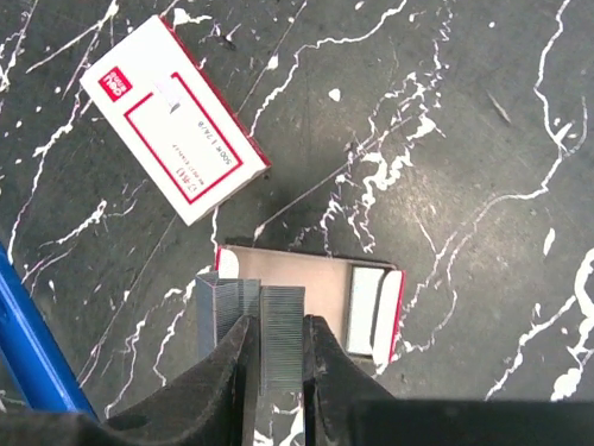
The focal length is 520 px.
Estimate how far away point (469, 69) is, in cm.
19.5
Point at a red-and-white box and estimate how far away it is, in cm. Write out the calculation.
Location: (157, 100)
Opposite edges: (117, 45), (229, 196)
Span in the image = √((229 − 117)² + (196 − 45)²) = 188 px
Actual span ≈ 6.9 cm
Depth = focal length × actual span / span in the image = 520 × 6.9 / 188 = 19.1 cm
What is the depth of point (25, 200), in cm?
21.3
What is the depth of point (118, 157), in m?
0.21
